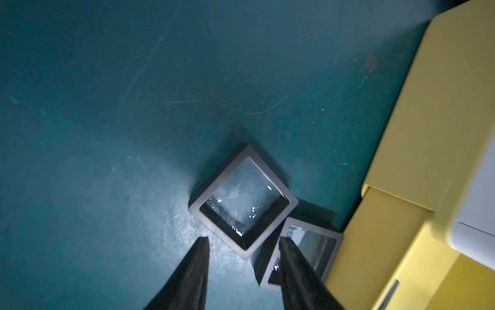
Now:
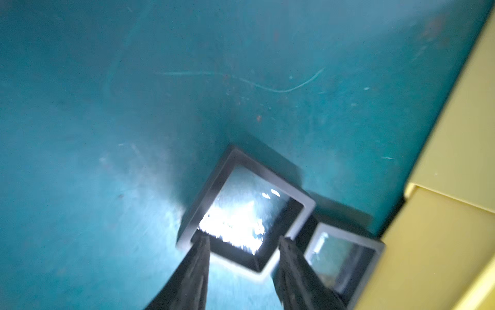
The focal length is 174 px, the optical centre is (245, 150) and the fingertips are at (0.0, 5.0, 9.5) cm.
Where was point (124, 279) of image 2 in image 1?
[128, 269]
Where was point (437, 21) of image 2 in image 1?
[375, 57]
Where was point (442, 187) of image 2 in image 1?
[386, 186]
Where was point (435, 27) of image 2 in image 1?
[374, 62]
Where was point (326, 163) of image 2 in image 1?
[294, 169]
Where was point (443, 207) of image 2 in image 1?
[387, 203]
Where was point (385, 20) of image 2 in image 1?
[334, 58]
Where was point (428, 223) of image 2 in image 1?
[375, 216]
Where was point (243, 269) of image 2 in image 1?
[233, 243]
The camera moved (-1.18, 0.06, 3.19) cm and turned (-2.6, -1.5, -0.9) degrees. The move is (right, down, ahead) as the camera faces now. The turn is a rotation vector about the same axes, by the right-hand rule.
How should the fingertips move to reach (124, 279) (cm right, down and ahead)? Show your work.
Same point in image 1: (128, 269)
Lens distortion: small
With the camera's turn undone = (128, 269) rotated by (2.6, 1.5, 0.9) degrees = (136, 254)
Parallax in y = 254 − 279 = -25 px
Pixels from centre = 254 − 150 = 104 px
Depth = (focal length × move down − pixels from centre × move ahead) / parallax = (174 × 0.06 − 104 × 3.19) / (-25) = (10.44 − 331.76) / (-25) = -321.32 / (-25) = 12.9 cm
Right of the camera ≈ -9.0 cm
Down from the camera ≈ 9.0 cm
From the fingertips = (right, down, depth) − fingertips = (-9.0, 9.0, 12.9) − (0.0, 5.0, 9.5) = (-9.0, 4.0, 3.4) cm
Between the fingers? no
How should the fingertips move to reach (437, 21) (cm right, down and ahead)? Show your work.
Same point in image 1: (375, 57)
Lens distortion: small
With the camera's turn undone = (375, 57) rotated by (2.6, 1.5, 0.9) degrees = (387, 47)
Parallax in x = 387 − 437 = -50 px
Pixels from centre = 387 − 245 = 142 px
Depth = (focal length × move right − pixels from centre × move ahead) / parallax = (174 × (-1.18) − 142 × 3.19) / (-50) = (-205.32 − 452.98) / (-50) = -658.3 / (-50) = 13.2 cm
Right of the camera ≈ 14.7 cm
Down from the camera ≈ -9.2 cm
From the fingertips = (right, down, depth) − fingertips = (14.7, -9.2, 13.2) − (0.0, 5.0, 9.5) = (14.7, -14.2, 3.7) cm
Between the fingers? no
